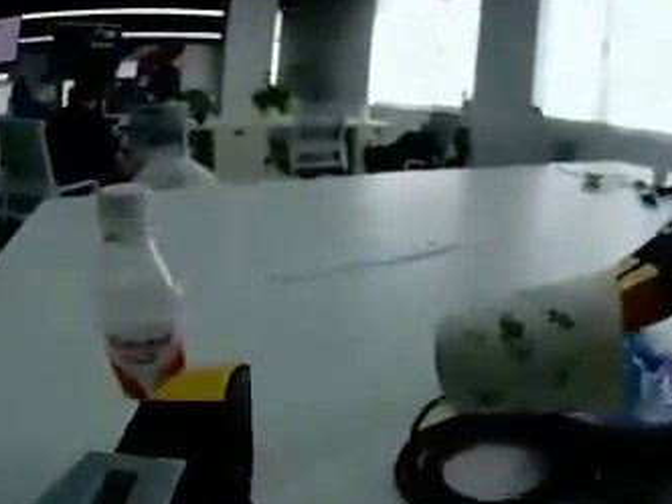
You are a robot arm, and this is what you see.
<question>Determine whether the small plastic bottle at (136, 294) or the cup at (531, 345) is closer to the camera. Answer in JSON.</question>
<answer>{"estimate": "cup"}</answer>
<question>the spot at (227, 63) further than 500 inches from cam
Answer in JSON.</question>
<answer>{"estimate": false}</answer>
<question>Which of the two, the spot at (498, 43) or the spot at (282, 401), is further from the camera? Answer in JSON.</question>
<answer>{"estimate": "spot at (498, 43)"}</answer>
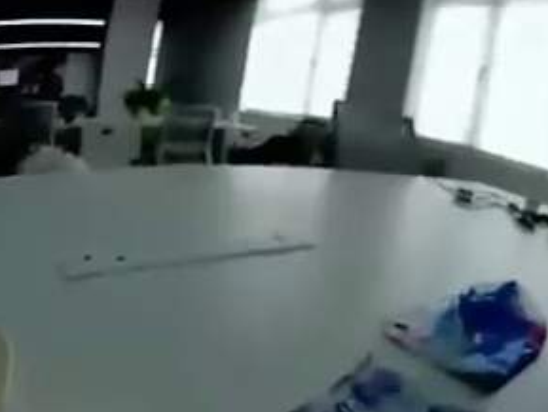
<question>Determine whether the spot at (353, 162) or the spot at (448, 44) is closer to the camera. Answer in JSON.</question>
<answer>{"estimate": "spot at (353, 162)"}</answer>
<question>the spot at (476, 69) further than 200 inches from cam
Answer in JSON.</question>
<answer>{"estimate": false}</answer>
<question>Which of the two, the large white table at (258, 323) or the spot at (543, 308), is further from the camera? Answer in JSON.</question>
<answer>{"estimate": "spot at (543, 308)"}</answer>
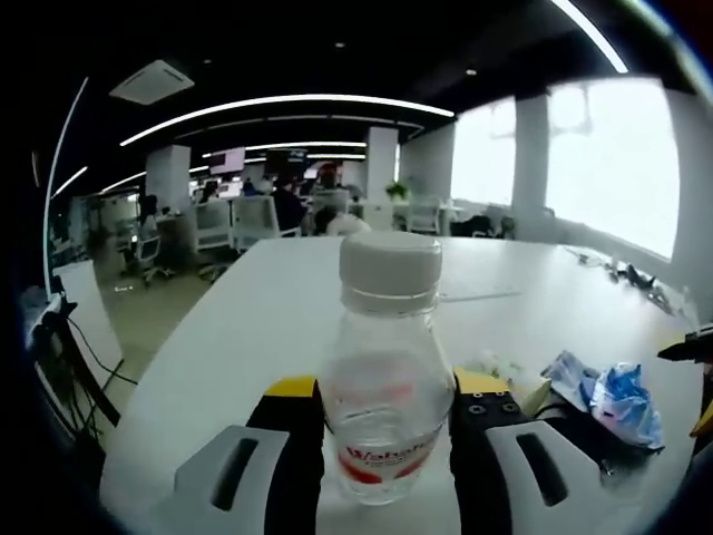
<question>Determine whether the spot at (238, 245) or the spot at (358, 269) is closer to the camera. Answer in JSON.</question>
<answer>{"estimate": "spot at (358, 269)"}</answer>
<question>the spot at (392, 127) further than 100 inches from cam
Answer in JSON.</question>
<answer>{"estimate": true}</answer>
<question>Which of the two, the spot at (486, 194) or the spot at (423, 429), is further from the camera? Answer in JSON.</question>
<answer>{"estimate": "spot at (486, 194)"}</answer>
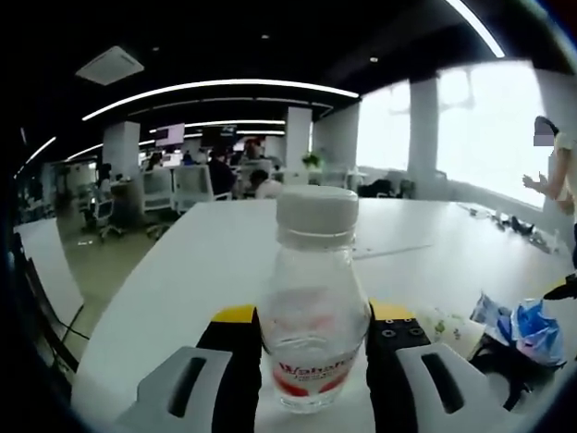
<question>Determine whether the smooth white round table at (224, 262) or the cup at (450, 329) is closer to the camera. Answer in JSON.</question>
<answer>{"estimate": "cup"}</answer>
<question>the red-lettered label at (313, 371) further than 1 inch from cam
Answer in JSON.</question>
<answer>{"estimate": true}</answer>
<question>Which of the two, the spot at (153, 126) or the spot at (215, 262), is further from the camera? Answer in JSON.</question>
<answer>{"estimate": "spot at (153, 126)"}</answer>
